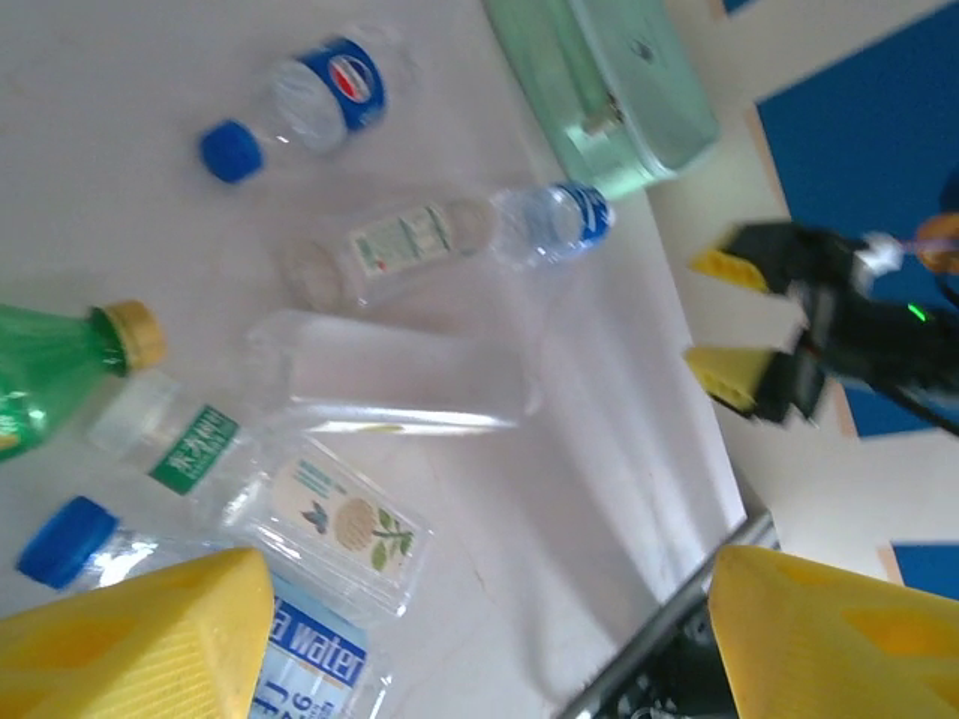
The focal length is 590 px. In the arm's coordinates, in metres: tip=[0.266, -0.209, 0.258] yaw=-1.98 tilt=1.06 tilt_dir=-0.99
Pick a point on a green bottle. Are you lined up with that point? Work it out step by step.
Green bottle: at (45, 375)
Spot straight below the gripper: (108, 585)
Error right in the picture ≈ -0.047 m
Error up in the picture ≈ 0.072 m
Picture right, in the arm's axes = (cos(yaw), sin(yaw)) = (cos(-1.98), sin(-1.98)) = (-0.398, -0.917)
Picture up, in the arm's axes = (-sin(yaw), cos(yaw)) = (0.917, -0.398)
Move = error right × picture right + error up × picture up = -0.047 × (-0.398, -0.917) + 0.072 × (0.917, -0.398) = (0.085, 0.014) m
Target = tip + move = (0.266, -0.209) + (0.085, 0.014) = (0.351, -0.195) m
Distance to move = √(0.085² + 0.014²) = 0.086 m
Lined up (within 0.02 m)? 0.086 ≥ 0.02, so no
